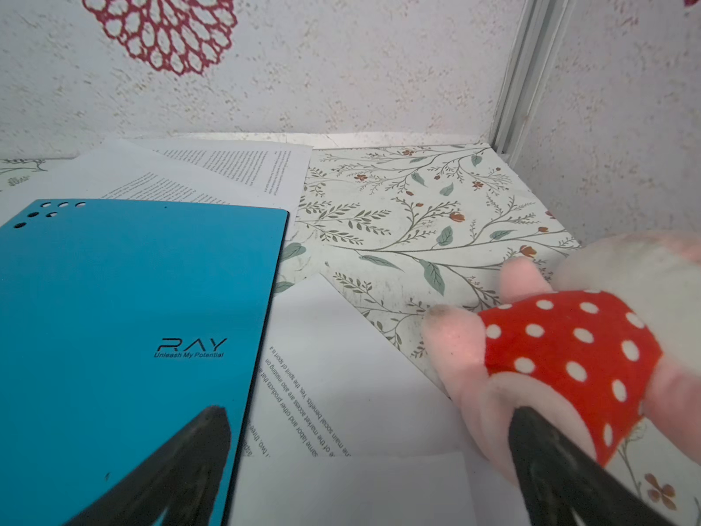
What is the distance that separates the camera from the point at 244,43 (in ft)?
1.25

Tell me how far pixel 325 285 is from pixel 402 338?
76 millimetres

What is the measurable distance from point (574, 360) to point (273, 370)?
16.7 cm

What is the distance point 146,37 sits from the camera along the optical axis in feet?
1.22

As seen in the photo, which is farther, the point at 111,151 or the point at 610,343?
the point at 111,151

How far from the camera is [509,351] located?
0.14 metres

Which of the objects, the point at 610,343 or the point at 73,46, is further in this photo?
the point at 73,46

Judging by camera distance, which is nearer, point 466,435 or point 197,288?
point 466,435

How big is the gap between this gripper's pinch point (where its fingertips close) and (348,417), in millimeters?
87

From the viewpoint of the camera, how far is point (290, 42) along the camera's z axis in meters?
0.38

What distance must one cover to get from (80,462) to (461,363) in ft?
0.65

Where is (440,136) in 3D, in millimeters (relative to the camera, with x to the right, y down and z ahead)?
(148, -192, 465)

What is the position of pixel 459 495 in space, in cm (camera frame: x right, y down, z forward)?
(5.5, 11.0, 14.6)

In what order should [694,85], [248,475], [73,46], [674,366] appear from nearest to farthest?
[674,366] < [248,475] < [694,85] < [73,46]

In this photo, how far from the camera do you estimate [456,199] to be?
0.33 meters

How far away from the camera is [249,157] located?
0.40 meters

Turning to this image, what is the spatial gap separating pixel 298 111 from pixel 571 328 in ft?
1.40

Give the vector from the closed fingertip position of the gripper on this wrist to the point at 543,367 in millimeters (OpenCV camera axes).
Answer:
(78, -6, 28)

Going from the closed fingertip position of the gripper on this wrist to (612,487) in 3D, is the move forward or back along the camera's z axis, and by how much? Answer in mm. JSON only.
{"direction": "back", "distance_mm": 36}

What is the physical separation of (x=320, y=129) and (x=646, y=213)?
411mm

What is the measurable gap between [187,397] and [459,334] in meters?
0.16

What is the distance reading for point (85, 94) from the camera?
407mm

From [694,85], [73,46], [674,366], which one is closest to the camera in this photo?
[674,366]

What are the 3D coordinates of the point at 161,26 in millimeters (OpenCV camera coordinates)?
(-226, -267, 365)

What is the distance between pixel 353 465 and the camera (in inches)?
6.20

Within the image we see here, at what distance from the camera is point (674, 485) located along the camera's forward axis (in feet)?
0.47

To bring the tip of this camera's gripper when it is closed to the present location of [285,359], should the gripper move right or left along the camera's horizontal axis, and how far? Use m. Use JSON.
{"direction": "left", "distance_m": 0.049}
